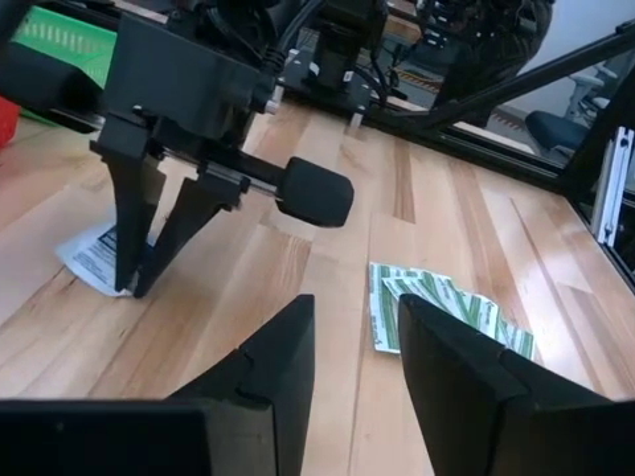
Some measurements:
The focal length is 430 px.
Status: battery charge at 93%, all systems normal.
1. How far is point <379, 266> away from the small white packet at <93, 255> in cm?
19.2 cm
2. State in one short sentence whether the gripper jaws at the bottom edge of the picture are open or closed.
The gripper jaws at the bottom are open.
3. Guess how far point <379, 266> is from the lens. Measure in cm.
32.3 cm
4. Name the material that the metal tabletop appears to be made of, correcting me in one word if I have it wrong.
Wood.
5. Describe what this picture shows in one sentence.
A robot gripper's open jaws face a wooden table with green-and-white packets on it, while another robot arm reaches down to a white packet on the left.
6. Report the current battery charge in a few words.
Battery charge is 93%.
